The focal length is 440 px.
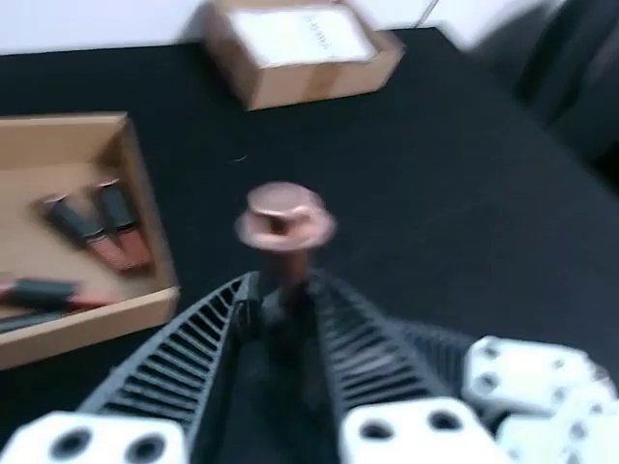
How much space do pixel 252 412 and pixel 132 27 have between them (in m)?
0.372

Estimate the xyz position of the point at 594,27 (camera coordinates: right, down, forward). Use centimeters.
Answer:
(44.2, -31.5, 67.2)

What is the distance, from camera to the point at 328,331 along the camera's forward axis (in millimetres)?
100

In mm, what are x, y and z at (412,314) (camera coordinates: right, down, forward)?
(76, 61, 318)

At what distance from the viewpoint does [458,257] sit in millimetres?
356

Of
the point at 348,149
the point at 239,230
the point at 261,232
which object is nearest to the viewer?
the point at 261,232

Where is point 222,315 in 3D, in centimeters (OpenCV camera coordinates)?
(-2.2, 2.2, 11.2)

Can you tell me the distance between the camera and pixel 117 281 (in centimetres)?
27.7

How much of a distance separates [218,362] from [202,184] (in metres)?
0.257

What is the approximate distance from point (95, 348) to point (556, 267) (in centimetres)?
36.1

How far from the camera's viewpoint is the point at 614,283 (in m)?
0.384

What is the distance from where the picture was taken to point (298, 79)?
0.405m

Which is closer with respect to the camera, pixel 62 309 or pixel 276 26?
pixel 62 309

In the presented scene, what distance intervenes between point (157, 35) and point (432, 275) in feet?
1.150

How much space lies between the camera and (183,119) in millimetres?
363

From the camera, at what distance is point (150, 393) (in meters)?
0.083

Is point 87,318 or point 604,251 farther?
point 604,251

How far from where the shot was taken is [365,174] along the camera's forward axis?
38.0cm

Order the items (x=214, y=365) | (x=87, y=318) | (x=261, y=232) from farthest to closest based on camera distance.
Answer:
(x=87, y=318) > (x=261, y=232) > (x=214, y=365)

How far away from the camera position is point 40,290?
0.259 metres

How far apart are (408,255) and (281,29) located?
269 millimetres

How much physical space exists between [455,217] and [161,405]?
337mm

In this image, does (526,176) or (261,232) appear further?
(526,176)
